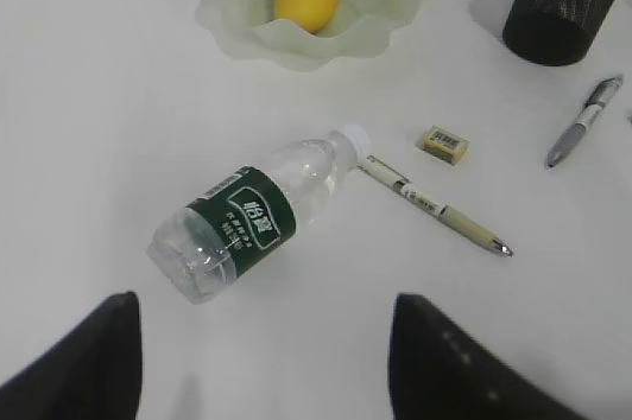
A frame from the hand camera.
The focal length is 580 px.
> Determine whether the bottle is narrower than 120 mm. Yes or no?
yes
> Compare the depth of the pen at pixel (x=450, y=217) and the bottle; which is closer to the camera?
the bottle
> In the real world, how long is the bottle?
184 mm
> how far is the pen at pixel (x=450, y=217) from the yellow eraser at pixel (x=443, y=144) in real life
70 mm
